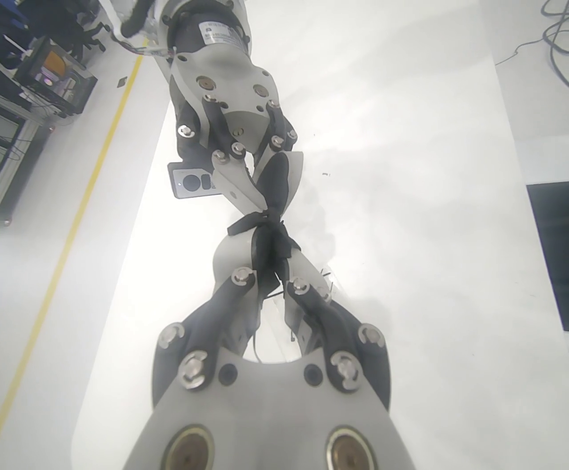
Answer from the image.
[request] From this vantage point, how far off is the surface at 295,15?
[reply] 42 centimeters.
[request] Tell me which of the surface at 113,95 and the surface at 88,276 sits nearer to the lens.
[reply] The surface at 88,276.
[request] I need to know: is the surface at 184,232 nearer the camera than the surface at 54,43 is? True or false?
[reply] True.
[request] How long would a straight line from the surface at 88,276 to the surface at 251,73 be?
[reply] 191 centimeters.
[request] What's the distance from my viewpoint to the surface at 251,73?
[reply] 14 centimeters.
